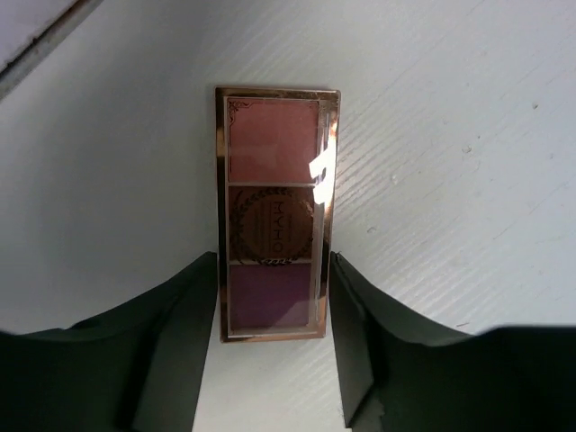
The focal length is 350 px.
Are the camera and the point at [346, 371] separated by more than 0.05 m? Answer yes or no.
yes
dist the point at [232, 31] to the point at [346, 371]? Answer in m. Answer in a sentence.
From the point at [232, 31] to the point at [346, 371] it is 0.119 m.
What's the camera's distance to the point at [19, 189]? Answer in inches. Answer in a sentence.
The distance from the camera to the point at [19, 189] is 5.1 in.
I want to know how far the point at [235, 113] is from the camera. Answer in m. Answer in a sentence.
Relative to the camera, the point at [235, 113] sits at a depth of 0.129 m.
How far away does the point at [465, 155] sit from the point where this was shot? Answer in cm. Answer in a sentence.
The point at [465, 155] appears at a camera distance of 15.0 cm.
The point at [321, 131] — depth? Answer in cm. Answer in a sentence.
The range from the camera to the point at [321, 131] is 13.6 cm.
